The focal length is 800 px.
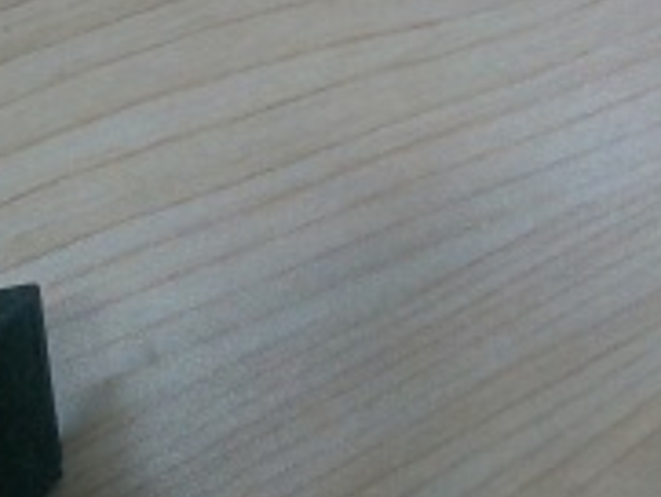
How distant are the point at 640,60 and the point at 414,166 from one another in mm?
41

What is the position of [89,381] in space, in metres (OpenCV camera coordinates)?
(-0.030, 0.017, 0.100)

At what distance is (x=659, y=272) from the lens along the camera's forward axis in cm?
10.5

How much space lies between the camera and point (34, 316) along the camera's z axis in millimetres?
81

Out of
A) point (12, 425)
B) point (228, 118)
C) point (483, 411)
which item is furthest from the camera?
point (228, 118)

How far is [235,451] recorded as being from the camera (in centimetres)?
9.6

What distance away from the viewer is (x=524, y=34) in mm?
125

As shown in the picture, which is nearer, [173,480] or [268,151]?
[173,480]

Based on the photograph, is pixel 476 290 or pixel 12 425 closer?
pixel 12 425

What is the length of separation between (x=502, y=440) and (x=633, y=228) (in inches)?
1.42

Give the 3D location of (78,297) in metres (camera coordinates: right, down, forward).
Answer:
(-0.033, 0.007, 0.106)

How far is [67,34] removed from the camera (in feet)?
0.418

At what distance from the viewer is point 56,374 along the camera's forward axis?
0.330ft

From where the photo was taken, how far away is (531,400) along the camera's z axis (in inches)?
3.82

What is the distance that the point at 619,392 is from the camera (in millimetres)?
97

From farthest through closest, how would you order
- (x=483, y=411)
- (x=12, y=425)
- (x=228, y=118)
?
1. (x=228, y=118)
2. (x=483, y=411)
3. (x=12, y=425)

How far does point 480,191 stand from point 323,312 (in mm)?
28

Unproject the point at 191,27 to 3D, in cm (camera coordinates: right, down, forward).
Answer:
(-2.1, -3.4, 12.7)

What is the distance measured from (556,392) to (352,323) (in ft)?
0.090

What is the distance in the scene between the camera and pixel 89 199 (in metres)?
0.113

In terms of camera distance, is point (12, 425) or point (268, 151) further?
point (268, 151)

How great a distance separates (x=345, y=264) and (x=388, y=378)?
0.056ft

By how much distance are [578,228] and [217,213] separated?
0.164 feet
